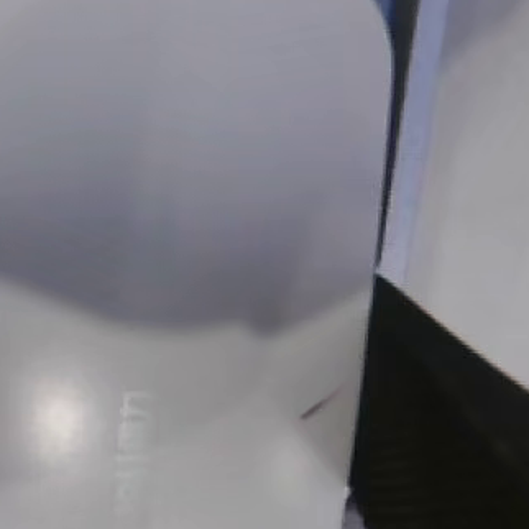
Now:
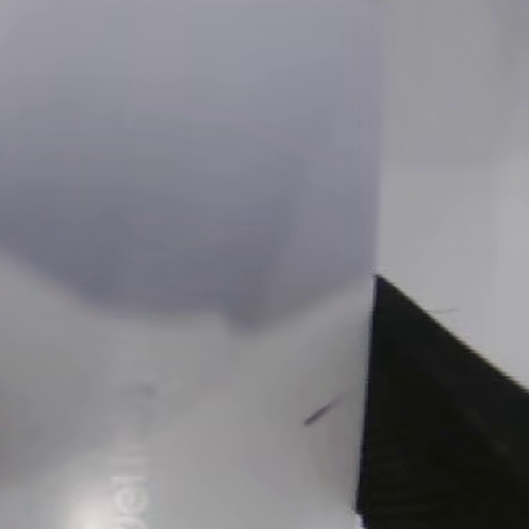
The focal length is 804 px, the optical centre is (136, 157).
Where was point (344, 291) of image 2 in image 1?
moved
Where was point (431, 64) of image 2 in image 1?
out of view
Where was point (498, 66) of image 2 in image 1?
out of view
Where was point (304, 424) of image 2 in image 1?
moved
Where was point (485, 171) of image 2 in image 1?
out of view
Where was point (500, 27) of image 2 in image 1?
out of view
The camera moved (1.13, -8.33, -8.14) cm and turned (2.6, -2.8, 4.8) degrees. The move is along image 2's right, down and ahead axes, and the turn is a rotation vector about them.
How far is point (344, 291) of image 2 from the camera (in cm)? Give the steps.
Same point in image 1: it moved, so can't triangulate
Depth ≈ 10.6 cm
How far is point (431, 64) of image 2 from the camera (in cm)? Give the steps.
Same point in image 1: out of view, so can't triangulate
Depth ≈ 19.1 cm
